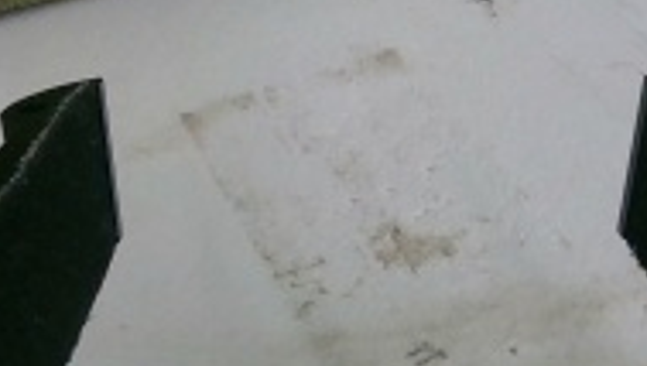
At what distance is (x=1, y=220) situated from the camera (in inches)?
3.08

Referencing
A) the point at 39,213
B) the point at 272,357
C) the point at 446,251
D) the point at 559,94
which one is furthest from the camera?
the point at 559,94

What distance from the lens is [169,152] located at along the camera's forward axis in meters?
0.215

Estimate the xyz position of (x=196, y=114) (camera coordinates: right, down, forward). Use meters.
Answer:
(-0.038, -0.021, 0.225)

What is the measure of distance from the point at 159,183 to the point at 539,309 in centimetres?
10.6

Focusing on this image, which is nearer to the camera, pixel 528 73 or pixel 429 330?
pixel 429 330

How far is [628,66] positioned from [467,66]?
55mm

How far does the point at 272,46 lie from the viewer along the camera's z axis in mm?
248

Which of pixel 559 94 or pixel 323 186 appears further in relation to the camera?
pixel 559 94

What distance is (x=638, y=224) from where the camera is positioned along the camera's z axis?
11.9 cm

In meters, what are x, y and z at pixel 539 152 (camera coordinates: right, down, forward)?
(0.064, -0.009, 0.222)

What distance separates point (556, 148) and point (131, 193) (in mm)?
124

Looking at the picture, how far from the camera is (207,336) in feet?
0.580

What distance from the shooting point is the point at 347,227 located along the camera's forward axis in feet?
0.657

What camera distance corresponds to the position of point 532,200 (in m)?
0.210

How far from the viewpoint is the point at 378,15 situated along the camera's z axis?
0.263 metres

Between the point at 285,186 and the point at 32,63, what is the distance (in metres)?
0.096

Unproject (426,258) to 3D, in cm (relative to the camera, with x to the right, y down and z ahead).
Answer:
(2.7, 2.0, 19.5)

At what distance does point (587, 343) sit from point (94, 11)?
0.620ft

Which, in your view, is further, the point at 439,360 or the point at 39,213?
the point at 439,360

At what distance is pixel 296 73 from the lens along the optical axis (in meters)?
0.240

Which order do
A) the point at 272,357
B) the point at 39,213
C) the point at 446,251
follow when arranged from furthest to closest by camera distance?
the point at 446,251
the point at 272,357
the point at 39,213

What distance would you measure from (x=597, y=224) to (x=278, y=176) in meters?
0.089
